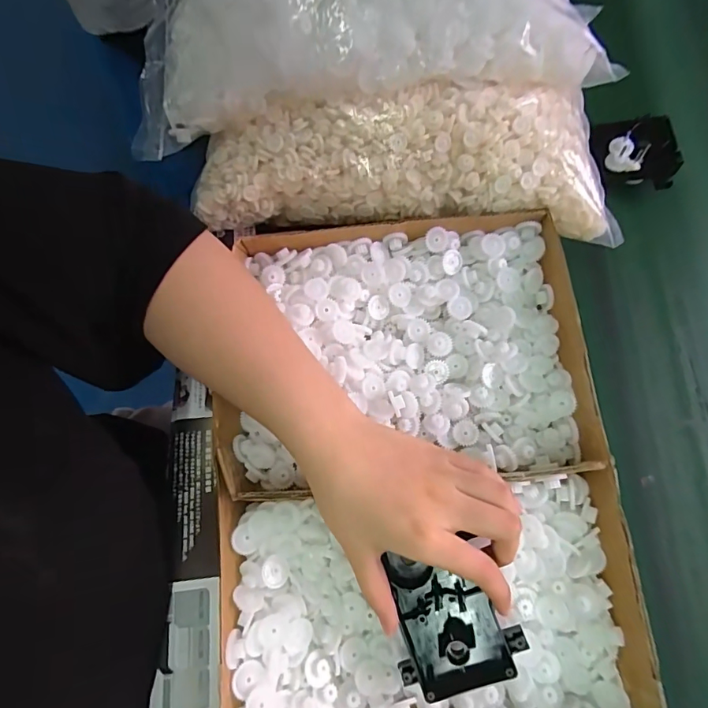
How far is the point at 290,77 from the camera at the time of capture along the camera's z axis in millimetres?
317

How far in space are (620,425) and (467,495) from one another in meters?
0.176

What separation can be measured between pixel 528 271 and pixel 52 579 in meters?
0.452

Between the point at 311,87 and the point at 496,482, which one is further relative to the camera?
the point at 311,87

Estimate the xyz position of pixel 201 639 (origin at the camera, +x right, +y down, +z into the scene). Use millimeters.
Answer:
(-111, 207, 328)

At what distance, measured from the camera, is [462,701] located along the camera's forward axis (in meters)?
0.299

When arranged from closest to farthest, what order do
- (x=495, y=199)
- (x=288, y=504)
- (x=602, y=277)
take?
1. (x=288, y=504)
2. (x=495, y=199)
3. (x=602, y=277)

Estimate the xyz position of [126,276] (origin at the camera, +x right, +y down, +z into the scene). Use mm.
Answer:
(-148, -51, 294)

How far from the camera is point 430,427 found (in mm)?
353

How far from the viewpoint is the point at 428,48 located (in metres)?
0.308

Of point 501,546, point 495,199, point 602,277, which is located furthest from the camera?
point 602,277

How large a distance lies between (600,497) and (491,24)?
1.083ft

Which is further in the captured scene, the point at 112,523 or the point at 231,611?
the point at 112,523

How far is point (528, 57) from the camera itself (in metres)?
0.320

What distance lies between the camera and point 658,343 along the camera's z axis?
0.387 metres

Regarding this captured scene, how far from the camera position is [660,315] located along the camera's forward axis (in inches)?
15.48

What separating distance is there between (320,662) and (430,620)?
0.080m

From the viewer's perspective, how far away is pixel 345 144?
1.108ft

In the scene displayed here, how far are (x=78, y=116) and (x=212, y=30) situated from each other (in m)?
0.875

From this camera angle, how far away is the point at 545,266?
36.2cm

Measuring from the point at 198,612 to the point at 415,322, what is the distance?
0.894ft

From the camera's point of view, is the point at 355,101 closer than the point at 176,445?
Yes

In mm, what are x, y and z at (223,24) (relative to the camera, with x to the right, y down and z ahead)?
(-90, -227, 311)
